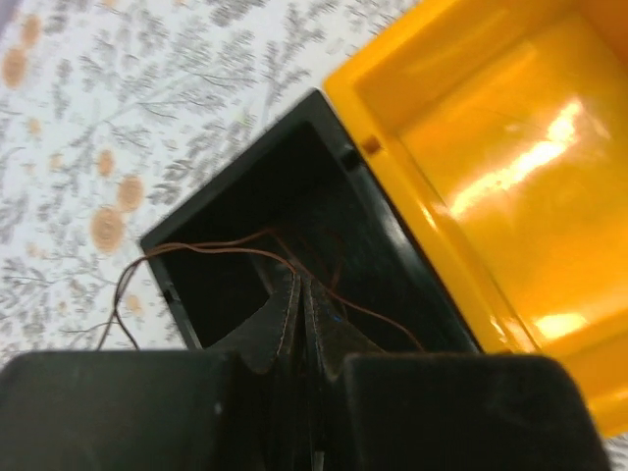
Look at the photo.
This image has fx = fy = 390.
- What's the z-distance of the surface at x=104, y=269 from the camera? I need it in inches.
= 12.7
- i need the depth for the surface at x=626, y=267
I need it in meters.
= 0.173
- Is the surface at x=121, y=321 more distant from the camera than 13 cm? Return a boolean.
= True
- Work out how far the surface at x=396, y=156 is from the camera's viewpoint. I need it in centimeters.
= 15.4
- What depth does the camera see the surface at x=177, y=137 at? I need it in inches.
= 11.3
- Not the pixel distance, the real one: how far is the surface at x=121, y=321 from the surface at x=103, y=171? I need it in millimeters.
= 126
